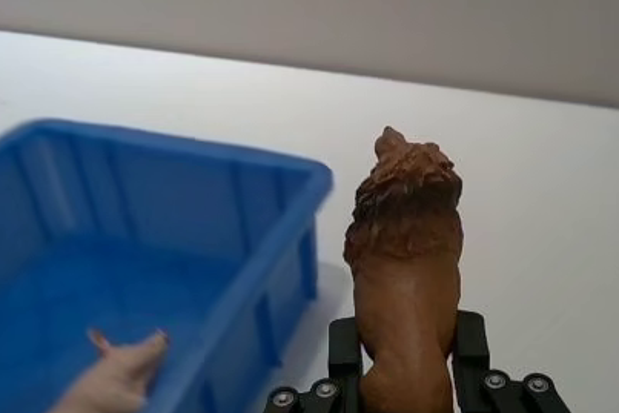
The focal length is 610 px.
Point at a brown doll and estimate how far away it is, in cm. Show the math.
Pixel: (406, 258)
Edge pixels: (353, 291), (459, 296)
Apparent span = √((459 − 353)² + (296 − 291)²) = 106 px
Physical span ≈ 2.9 cm
Depth = focal length × physical span ÷ apparent span = 610 × 2.9 ÷ 106 = 16.7 cm
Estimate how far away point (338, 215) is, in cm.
38.3
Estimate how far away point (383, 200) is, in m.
0.17
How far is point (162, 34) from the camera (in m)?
0.59
